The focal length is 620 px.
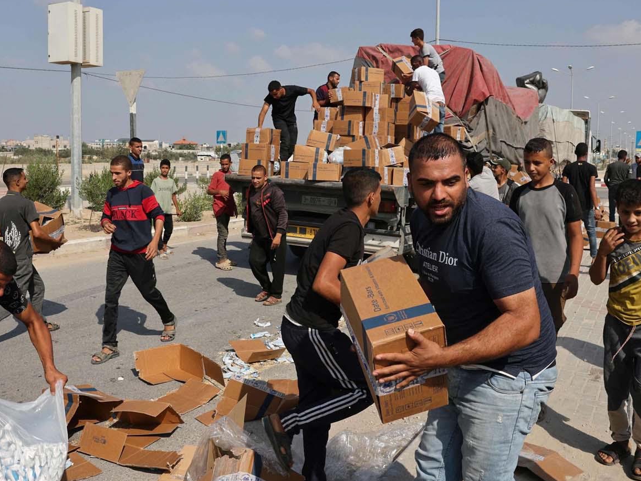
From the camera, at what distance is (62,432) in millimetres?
3017

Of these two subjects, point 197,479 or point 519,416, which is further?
point 197,479

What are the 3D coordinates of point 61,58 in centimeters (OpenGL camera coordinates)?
(-601, 421, -1424)

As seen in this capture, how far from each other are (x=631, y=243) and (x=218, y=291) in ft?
19.4

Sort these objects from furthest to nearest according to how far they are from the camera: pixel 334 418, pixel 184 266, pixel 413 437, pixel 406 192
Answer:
pixel 184 266, pixel 406 192, pixel 413 437, pixel 334 418

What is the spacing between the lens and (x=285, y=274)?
401 inches

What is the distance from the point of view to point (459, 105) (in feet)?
36.2

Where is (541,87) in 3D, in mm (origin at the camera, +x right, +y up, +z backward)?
(4906, 3400, -13843)

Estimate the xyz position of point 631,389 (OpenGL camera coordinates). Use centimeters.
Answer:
(188, -90, -379)

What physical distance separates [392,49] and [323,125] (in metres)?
2.50

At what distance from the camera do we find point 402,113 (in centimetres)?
936

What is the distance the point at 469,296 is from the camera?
90.3 inches

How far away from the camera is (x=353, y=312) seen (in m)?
2.38

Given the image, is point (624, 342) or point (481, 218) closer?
point (481, 218)

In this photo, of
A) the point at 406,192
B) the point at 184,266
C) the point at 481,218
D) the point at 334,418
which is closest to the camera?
the point at 481,218

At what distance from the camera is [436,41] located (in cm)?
2591

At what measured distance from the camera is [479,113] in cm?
1074

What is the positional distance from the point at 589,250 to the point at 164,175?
8.24 m

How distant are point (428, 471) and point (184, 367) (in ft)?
10.4

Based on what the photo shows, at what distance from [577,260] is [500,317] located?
2480 millimetres

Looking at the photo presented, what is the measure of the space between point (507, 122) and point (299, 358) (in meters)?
8.84

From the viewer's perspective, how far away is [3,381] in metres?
5.10

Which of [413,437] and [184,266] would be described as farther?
[184,266]
